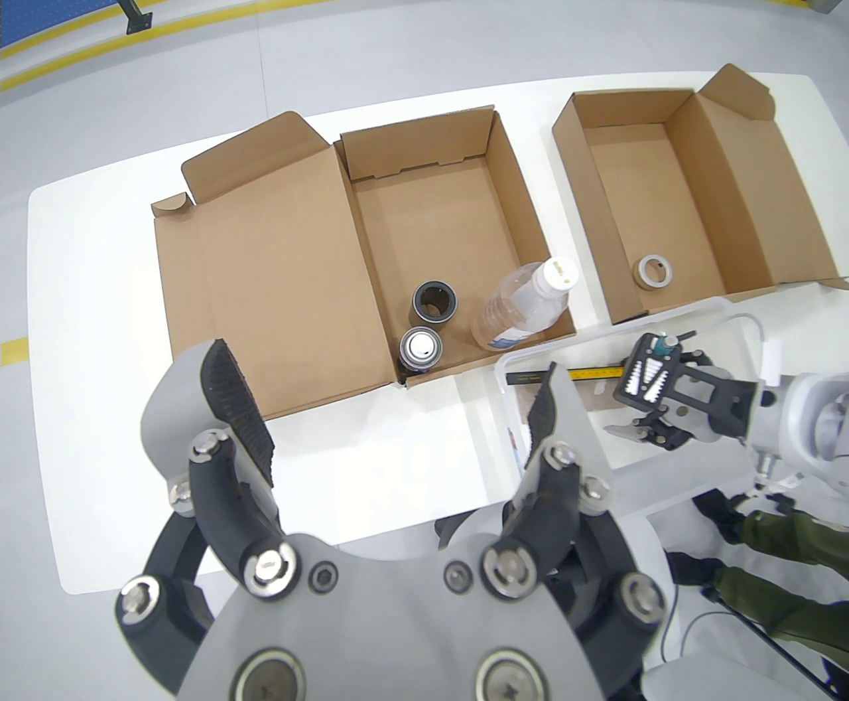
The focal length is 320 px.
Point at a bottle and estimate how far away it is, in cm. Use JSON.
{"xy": [517, 311], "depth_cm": 29.5}
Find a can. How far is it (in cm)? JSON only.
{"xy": [419, 347], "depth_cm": 32.0}
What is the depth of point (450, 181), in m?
0.455
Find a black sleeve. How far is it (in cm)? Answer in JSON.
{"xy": [434, 302], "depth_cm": 38.6}
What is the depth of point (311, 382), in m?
0.362
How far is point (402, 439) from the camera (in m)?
0.408
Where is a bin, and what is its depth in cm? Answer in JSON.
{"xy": [749, 326], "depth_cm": 44.4}
